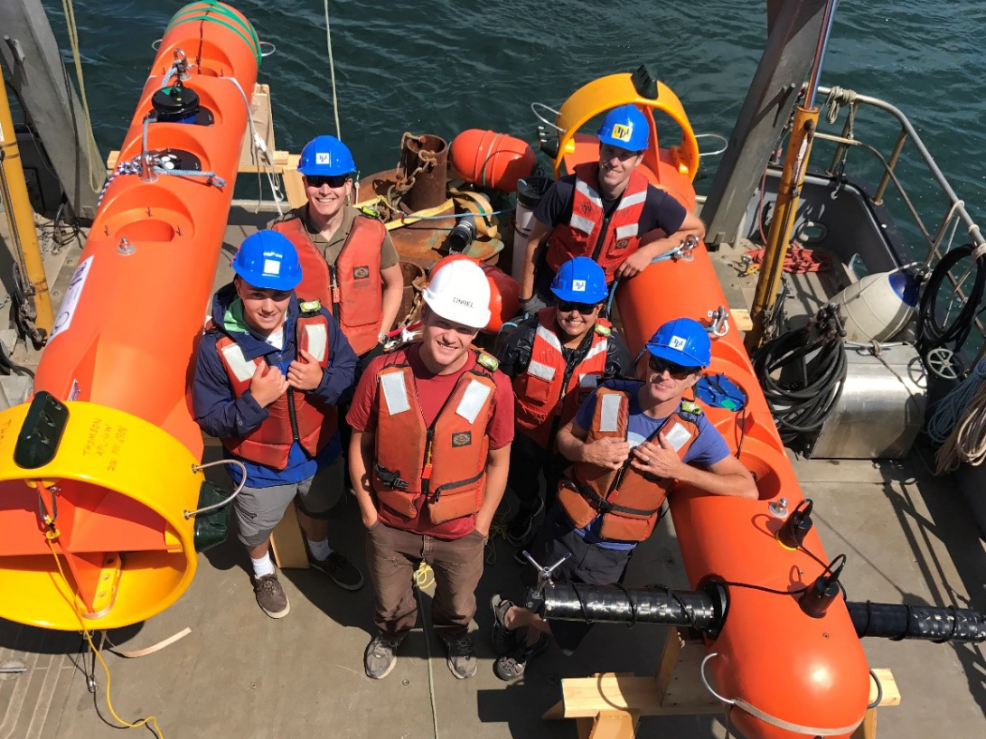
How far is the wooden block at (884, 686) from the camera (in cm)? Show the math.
Edges: (884, 668), (884, 707)
Actual size ≈ 14.3 cm
Apparent size = 707 − 668 = 39 px
Focal length ≈ 840 px
Depth = focal length × actual size / apparent size = 840 × 14.3 / 39 = 308.0 cm
